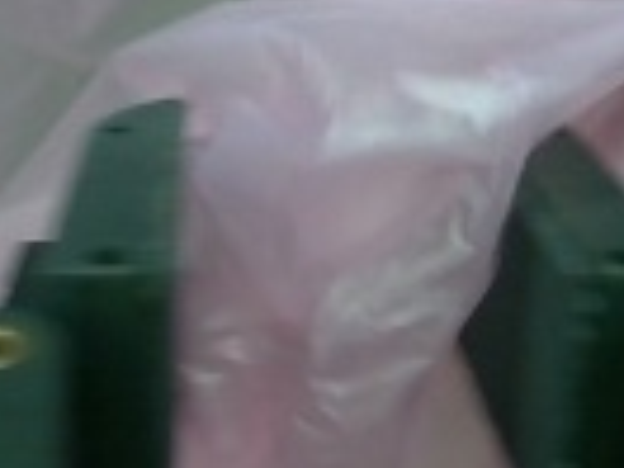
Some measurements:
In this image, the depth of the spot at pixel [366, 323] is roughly 0.099 m.
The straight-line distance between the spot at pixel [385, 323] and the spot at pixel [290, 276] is 0.010 m.
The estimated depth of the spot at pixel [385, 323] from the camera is 0.099 m.
